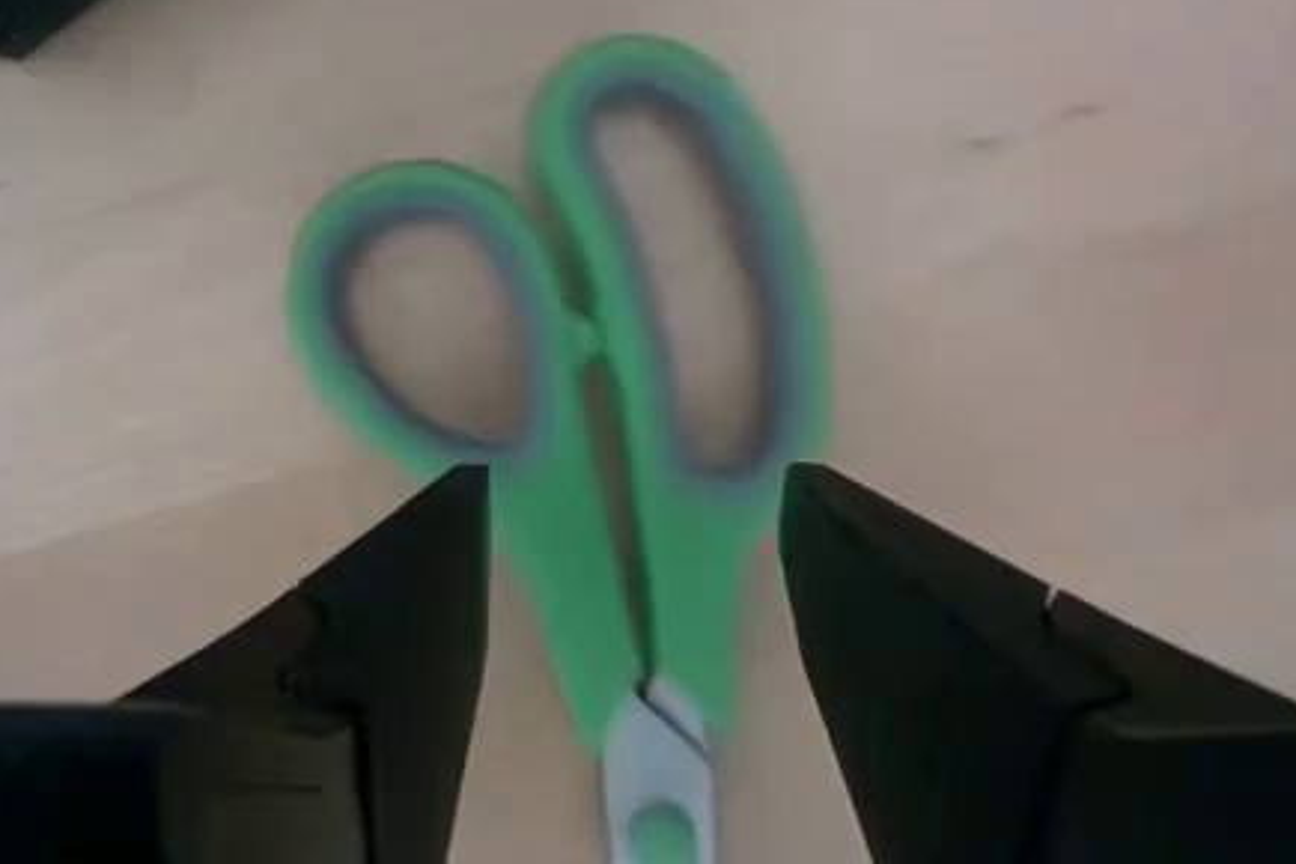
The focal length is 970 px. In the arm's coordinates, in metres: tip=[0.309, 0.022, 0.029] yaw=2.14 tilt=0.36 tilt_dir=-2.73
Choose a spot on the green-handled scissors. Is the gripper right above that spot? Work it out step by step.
Green-handled scissors: pixel (585, 329)
Where the gripper would land: (580, 473)
Offset right in the image ≈ 0.000 m
Offset up in the image ≈ 0.021 m
Image right, in the arm's axes = (cos(yaw), sin(yaw)) = (cos(2.14), sin(2.14)) = (-0.539, 0.842)
Image up, in the arm's axes = (-sin(yaw), cos(yaw)) = (-0.842, -0.539)
Move = offset right * image right + offset up * image up = 0.000 * (-0.539, 0.842) + 0.021 * (-0.842, -0.539) = (-0.018, -0.011) m
New position = tip + move = (0.309, 0.022) + (-0.018, -0.011) = (0.291, 0.011) m
Length of the move = sqrt((-0.018)^2 + (-0.011)^2) = 0.021 m
Lined up (within 0.02 m)? 0.021 >= 0.02, so no
